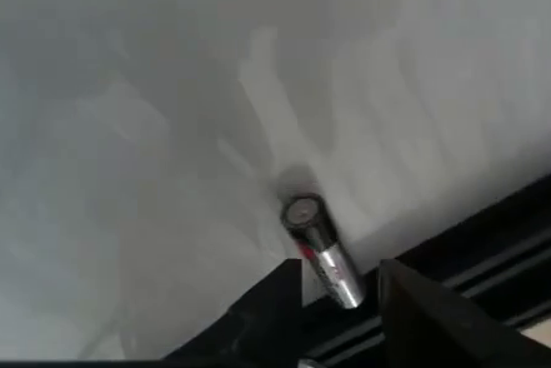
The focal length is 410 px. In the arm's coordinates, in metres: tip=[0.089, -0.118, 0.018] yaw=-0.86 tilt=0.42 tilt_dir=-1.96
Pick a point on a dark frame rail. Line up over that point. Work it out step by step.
Dark frame rail: pixel (522, 260)
Spot straight below the gripper: (317, 209)
Offset right in the image ≈ 0.084 m
Offset up in the image ≈ -0.038 m
Image right, in the arm's axes = (cos(yaw), sin(yaw)) = (cos(-0.86), sin(-0.86)) = (0.652, -0.758)
Image up, in the arm's axes = (-sin(yaw), cos(yaw)) = (0.758, 0.652)
Move = offset right · image right + offset up · image up = 0.084 · (0.652, -0.758) + (-0.038) · (0.758, 0.652) = (0.026, -0.088) m
Goal = tip + move = (0.089, -0.118) + (0.026, -0.088) = (0.115, -0.206) m
Distance to move = √(0.026² + (-0.088)²) = 0.092 m
Lined up before moving (within 0.02 m)? 0.092 ≥ 0.02, so no
